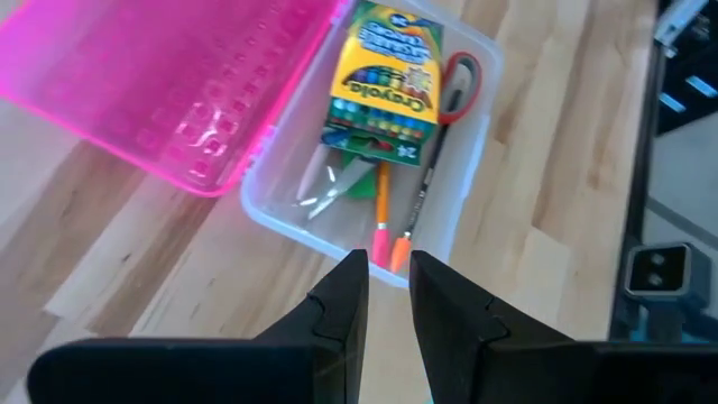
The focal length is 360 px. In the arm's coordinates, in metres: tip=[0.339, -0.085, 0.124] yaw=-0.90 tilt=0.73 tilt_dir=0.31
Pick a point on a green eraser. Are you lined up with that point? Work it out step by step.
Green eraser: pixel (362, 191)
Spot straight below the gripper: (314, 301)
Error right in the picture: about 0.030 m
Error up in the picture: about 0.076 m
Picture right, in the arm's axes = (cos(yaw), sin(yaw)) = (cos(-0.90), sin(-0.90)) = (0.622, -0.783)
Picture up, in the arm's axes = (-sin(yaw), cos(yaw)) = (0.783, 0.622)
Move = error right * picture right + error up * picture up = 0.030 * (0.622, -0.783) + 0.076 * (0.783, 0.622) = (0.078, 0.024) m
Target = tip + move = (0.339, -0.085) + (0.078, 0.024) = (0.417, -0.061) m
Length of the move = sqrt(0.078^2 + 0.024^2) = 0.082 m
Lined up (within 0.02 m)? 0.082 >= 0.02, so no
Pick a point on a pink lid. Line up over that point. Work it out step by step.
Pink lid: pixel (165, 76)
Spot straight below the gripper: (314, 301)
Error right in the picture: about -0.109 m
Error up in the picture: about 0.144 m
Picture right, in the arm's axes = (cos(yaw), sin(yaw)) = (cos(-0.90), sin(-0.90)) = (0.622, -0.783)
Picture up, in the arm's axes = (-sin(yaw), cos(yaw)) = (0.783, 0.622)
Move = error right * picture right + error up * picture up = -0.109 * (0.622, -0.783) + 0.144 * (0.783, 0.622) = (0.045, 0.175) m
Target = tip + move = (0.339, -0.085) + (0.045, 0.175) = (0.384, 0.090) m
Length of the move = sqrt(0.045^2 + 0.175^2) = 0.181 m
Already lined up (within 0.02 m)? 0.181 >= 0.02, so no
